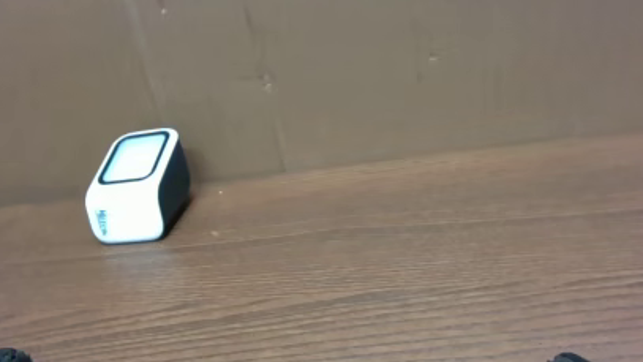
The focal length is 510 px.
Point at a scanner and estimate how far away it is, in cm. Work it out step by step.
Location: (138, 187)
Edge pixels: (87, 191), (189, 181)
Size in pixels = sqrt((189 - 87)**2 + (191 - 181)**2) = 102 px
Real size ~ 11.8 cm
Depth = focal length * real size / size in pixels = 510 * 11.8 / 102 = 59.0 cm
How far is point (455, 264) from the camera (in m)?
0.417
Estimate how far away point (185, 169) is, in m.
0.631
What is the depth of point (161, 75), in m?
0.638
